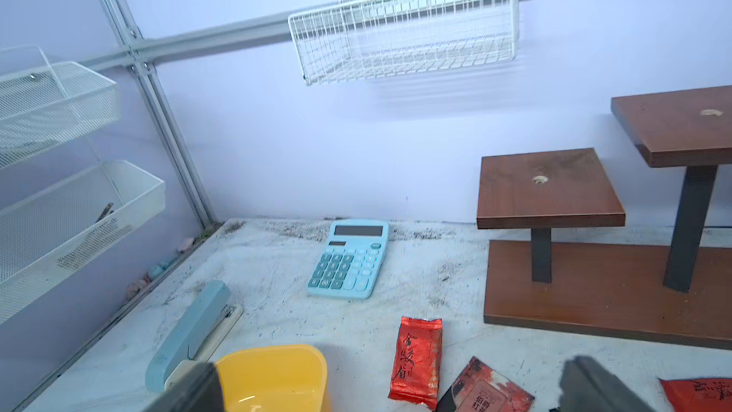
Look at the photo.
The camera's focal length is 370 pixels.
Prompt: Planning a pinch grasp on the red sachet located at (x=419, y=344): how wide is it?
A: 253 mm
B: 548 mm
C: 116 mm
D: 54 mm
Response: D

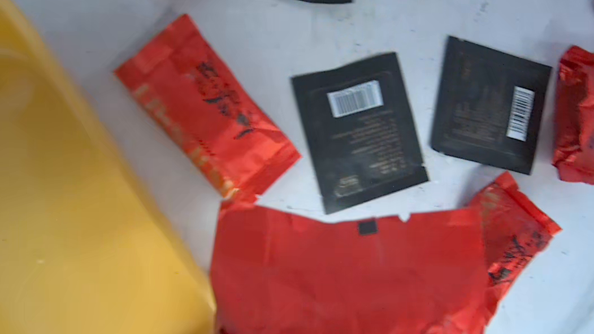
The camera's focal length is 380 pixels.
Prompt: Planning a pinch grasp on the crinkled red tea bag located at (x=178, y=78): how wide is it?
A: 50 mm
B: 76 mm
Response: A

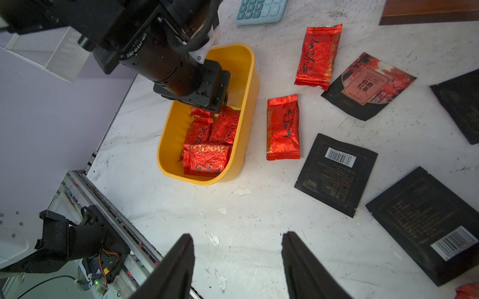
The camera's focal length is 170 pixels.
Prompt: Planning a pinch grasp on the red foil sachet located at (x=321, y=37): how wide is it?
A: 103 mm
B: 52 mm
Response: B

